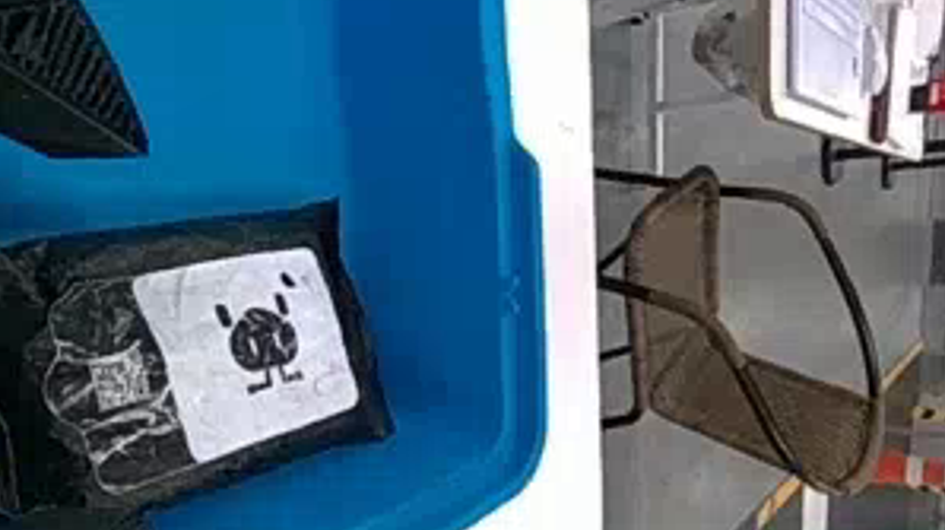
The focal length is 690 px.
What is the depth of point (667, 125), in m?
2.23
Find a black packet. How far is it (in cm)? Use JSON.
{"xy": [153, 360], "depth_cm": 18.7}
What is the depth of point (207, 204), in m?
0.23
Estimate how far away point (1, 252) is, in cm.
17.6
